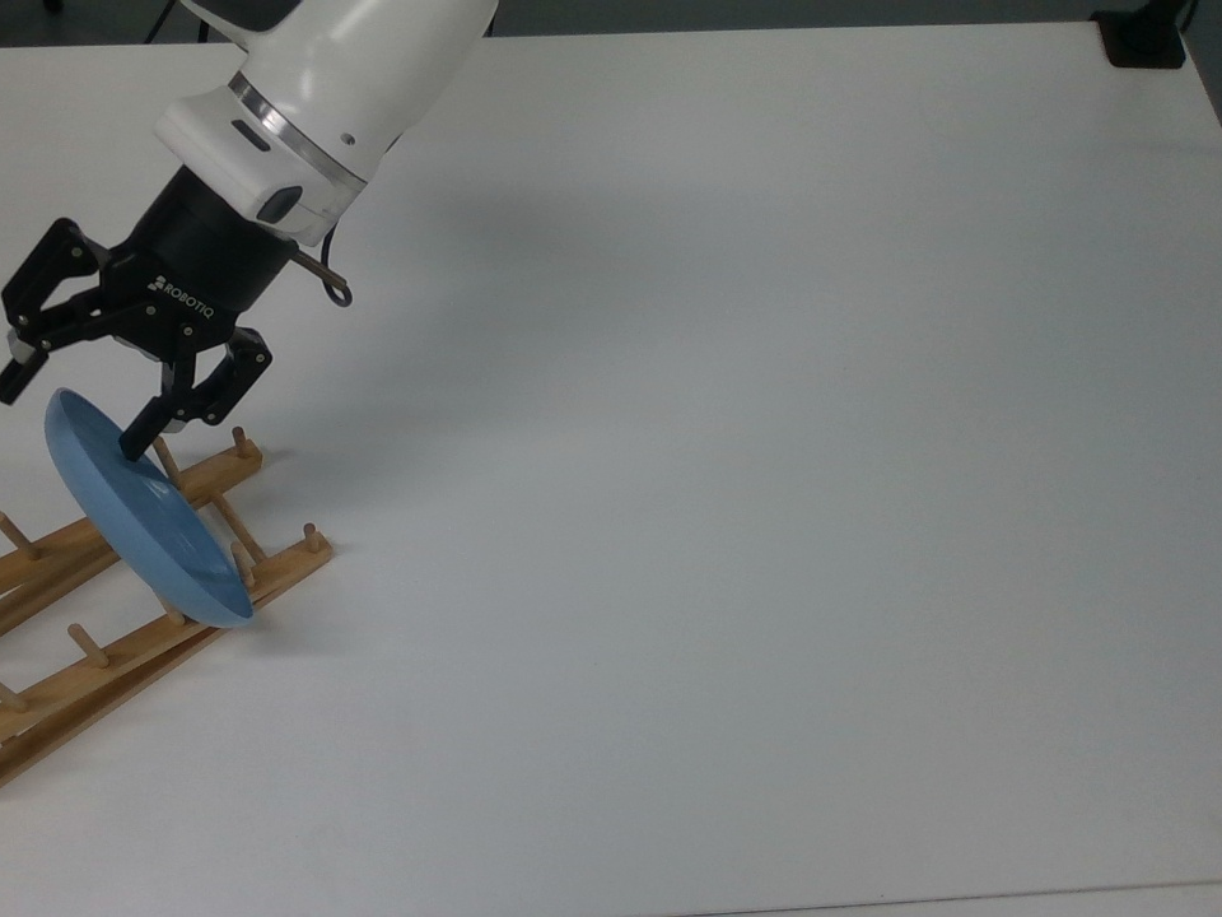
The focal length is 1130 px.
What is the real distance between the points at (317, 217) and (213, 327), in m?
0.096
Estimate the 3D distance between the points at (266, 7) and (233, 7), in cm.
2.1
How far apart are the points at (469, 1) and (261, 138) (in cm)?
12.4
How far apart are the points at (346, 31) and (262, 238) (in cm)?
11.3
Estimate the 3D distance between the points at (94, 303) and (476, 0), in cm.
26.3
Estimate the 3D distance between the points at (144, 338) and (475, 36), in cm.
24.1
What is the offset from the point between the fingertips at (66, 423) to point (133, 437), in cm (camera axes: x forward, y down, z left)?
2.2, 0.8, -3.2
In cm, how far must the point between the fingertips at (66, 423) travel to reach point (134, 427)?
4.1
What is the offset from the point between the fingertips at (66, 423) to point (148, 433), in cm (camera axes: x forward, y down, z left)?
1.4, 0.6, -4.3
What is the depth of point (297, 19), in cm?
56.5
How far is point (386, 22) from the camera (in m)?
0.553
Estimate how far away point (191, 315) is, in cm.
63.3
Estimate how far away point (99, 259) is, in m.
0.599
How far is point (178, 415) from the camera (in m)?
0.666
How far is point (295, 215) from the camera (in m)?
0.582
